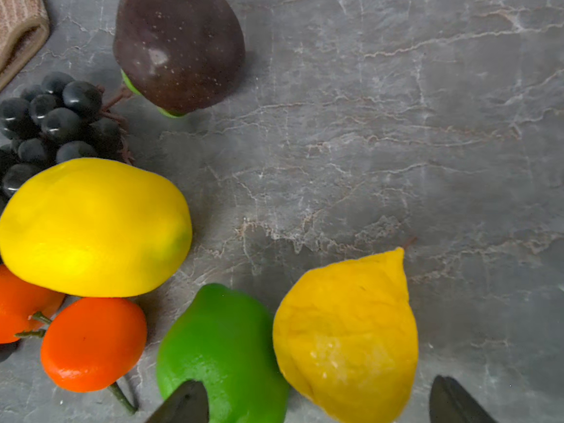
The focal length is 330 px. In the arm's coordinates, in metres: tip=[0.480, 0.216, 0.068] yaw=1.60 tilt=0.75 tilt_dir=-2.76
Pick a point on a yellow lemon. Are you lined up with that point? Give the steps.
Yellow lemon: at (95, 221)
Going straight down, the gripper lands at: (318, 388)
Error right in the picture ~ -0.090 m
Error up in the picture ~ 0.054 m
Picture right, in the arm's axes = (cos(yaw), sin(yaw)) = (cos(1.60), sin(1.60)) = (-0.029, 1.000)
Picture up, in the arm's axes = (-sin(yaw), cos(yaw)) = (-1.000, -0.029)
Move = error right * picture right + error up * picture up = -0.090 * (-0.029, 1.000) + 0.054 * (-1.000, -0.029) = (-0.051, -0.092) m
Target = tip + move = (0.480, 0.216) + (-0.051, -0.092) = (0.429, 0.124) m
Length of the move = sqrt((-0.051)**2 + (-0.092)**2) = 0.105 m
Lined up (within 0.02 m)? 0.105 >= 0.02, so no
